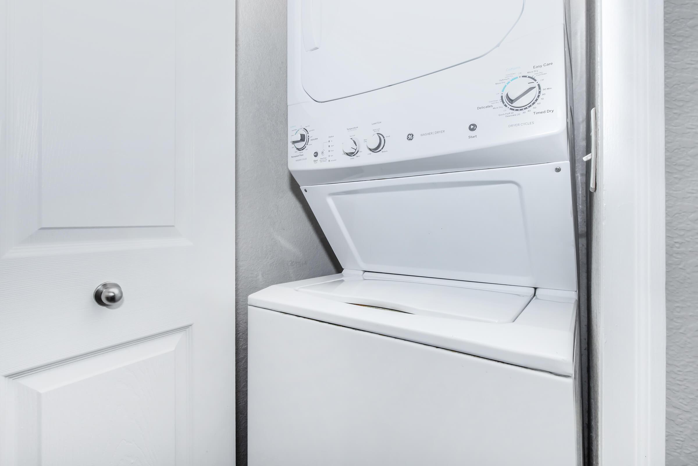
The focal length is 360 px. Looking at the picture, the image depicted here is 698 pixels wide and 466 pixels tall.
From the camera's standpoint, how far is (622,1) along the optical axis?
0.30m

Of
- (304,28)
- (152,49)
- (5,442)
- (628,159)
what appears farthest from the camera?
(304,28)

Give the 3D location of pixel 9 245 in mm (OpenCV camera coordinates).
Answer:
(-598, 23, 625)

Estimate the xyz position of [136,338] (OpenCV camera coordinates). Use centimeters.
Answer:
(-48, 24, 80)

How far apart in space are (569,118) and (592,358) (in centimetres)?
51

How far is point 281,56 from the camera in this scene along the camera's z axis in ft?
3.87

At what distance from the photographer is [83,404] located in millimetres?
717

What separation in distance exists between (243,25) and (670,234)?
3.76 feet

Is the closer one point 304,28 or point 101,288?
point 101,288

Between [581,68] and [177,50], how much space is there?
116 centimetres

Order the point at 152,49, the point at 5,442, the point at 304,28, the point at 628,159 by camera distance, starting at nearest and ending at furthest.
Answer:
the point at 628,159, the point at 5,442, the point at 152,49, the point at 304,28

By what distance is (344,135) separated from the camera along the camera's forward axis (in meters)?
0.94

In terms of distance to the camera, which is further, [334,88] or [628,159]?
[334,88]

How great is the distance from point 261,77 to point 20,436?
3.38 feet

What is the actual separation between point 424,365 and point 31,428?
2.39 ft

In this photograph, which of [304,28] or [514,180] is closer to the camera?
[514,180]

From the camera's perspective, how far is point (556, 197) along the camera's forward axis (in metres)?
0.76

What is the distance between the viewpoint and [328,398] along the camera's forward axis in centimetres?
74

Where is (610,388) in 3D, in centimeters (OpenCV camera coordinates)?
(24, 14, 33)

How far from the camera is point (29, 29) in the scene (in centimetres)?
64

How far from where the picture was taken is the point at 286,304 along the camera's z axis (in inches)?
32.6

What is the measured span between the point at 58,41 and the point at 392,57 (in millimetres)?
681

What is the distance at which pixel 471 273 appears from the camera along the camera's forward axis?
94 cm
